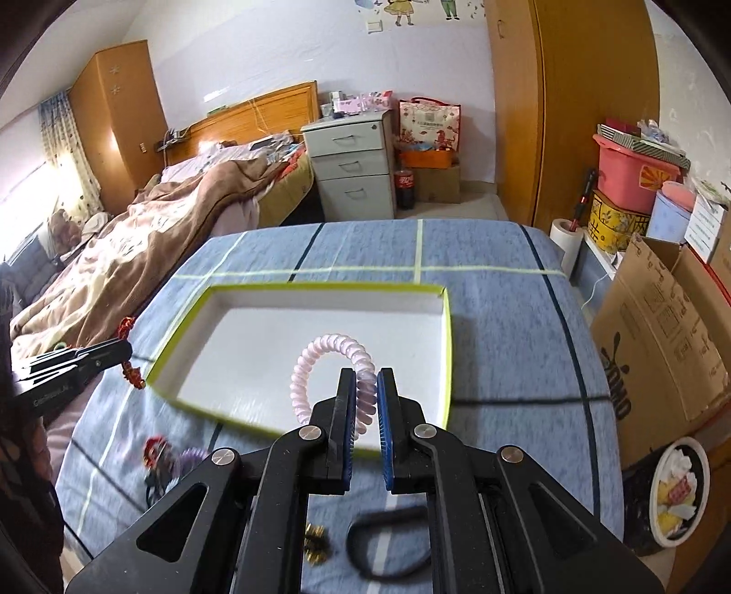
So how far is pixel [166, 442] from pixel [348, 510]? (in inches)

Around 7.2 inches.

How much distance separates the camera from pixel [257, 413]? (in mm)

Around 214 millimetres.

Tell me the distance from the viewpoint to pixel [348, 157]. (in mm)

Around 1211 millimetres.

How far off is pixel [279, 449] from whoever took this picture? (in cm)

Around 6.8 centimetres.

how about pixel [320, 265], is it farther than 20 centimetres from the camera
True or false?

True.

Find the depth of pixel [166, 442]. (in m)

Around 0.196 metres.

